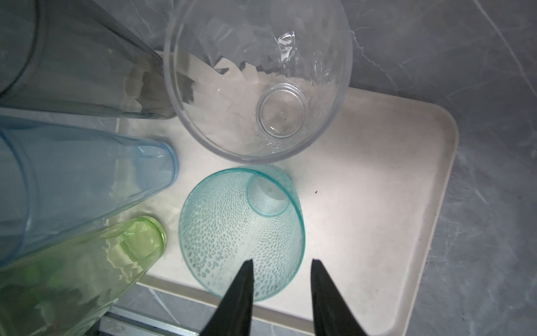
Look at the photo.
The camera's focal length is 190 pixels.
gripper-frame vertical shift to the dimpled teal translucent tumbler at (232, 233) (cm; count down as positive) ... +4.2
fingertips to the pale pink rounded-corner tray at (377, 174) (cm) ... 16.8
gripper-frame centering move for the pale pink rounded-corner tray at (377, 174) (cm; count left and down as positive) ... -11.2, +2.1
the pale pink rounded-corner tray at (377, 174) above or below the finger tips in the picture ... above
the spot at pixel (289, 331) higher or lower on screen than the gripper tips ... lower
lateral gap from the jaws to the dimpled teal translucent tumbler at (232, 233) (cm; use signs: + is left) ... +4.1
